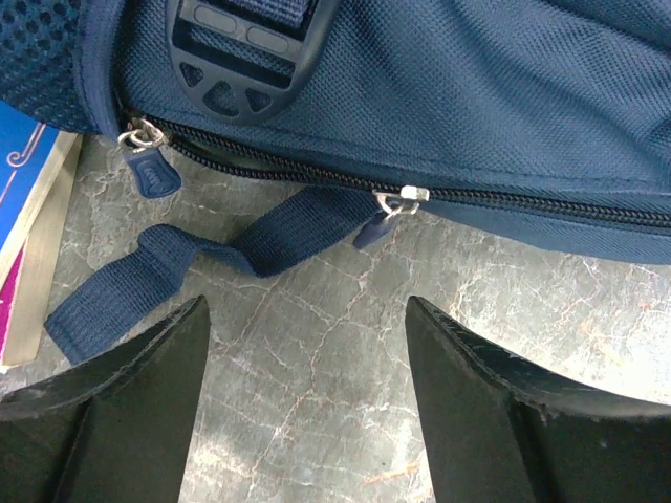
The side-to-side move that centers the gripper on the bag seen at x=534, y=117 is 53 millimeters to the right.
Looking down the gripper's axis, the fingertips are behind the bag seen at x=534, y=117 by 9 millimeters.
